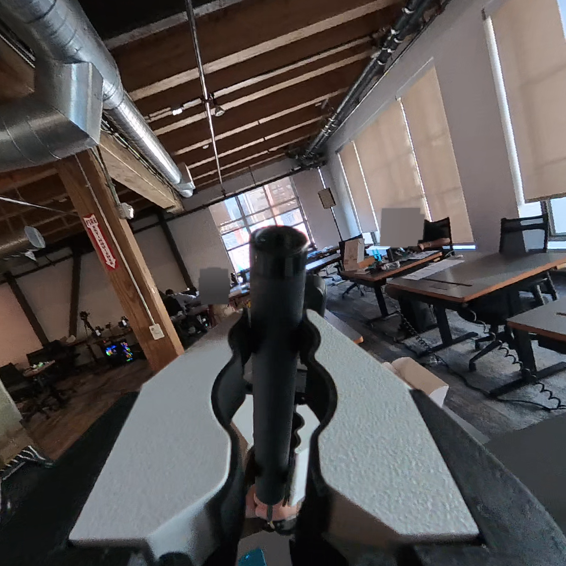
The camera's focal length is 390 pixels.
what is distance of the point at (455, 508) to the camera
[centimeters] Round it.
6 cm.
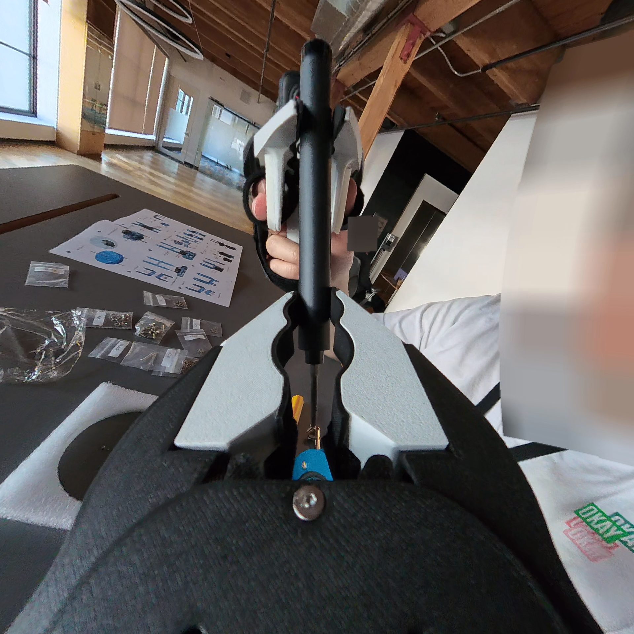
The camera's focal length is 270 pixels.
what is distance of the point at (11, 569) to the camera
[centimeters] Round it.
16 cm.
